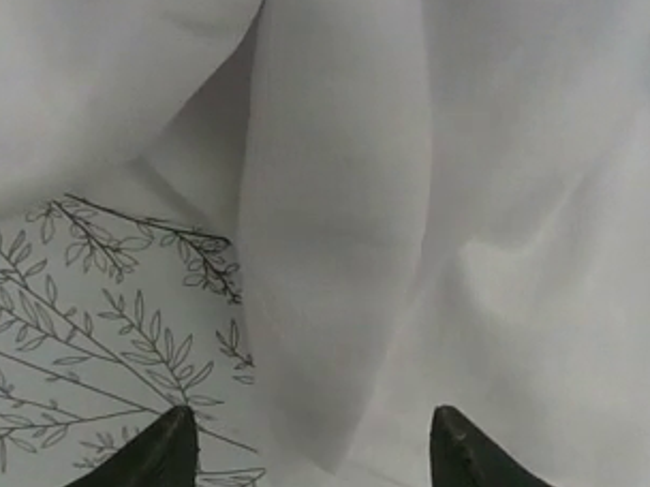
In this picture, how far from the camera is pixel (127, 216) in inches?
around 7.5 inches
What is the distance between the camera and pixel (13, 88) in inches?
around 7.1 inches
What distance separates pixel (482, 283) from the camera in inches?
around 7.8 inches
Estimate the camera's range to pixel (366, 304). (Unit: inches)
around 7.3 inches
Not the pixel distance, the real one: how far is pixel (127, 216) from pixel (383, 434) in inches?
around 3.3 inches
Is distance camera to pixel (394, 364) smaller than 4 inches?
no
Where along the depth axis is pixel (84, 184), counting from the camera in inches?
around 7.4 inches
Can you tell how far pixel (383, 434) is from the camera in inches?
around 8.2 inches
